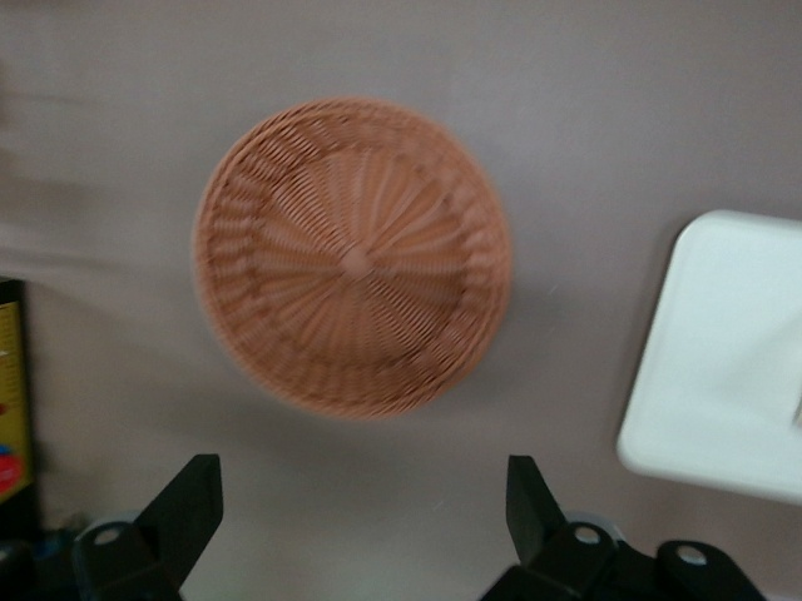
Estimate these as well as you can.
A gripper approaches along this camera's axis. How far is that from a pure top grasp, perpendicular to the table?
14°
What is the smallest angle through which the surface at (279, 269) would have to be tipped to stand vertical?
86°
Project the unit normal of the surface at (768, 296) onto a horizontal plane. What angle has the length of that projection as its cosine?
89°
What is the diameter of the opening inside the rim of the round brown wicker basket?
277 millimeters
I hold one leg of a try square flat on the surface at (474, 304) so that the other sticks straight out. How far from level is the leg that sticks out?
39°
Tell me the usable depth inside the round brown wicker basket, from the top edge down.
47 millimeters
